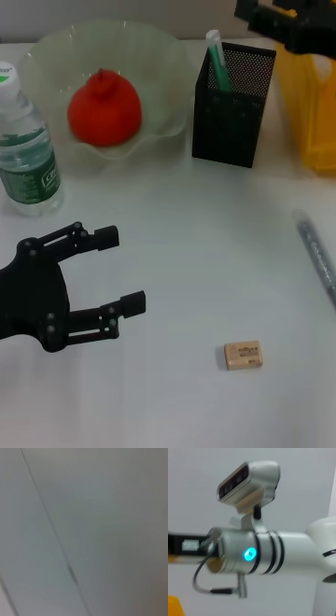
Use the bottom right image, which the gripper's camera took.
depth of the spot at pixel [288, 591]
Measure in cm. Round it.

85 centimetres

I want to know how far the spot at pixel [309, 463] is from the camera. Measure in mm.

861 millimetres

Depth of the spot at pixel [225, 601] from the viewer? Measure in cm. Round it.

86 centimetres

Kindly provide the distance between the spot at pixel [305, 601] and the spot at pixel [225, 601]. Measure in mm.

185 millimetres

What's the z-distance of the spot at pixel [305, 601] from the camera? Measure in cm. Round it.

84 centimetres

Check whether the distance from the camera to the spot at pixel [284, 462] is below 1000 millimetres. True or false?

true

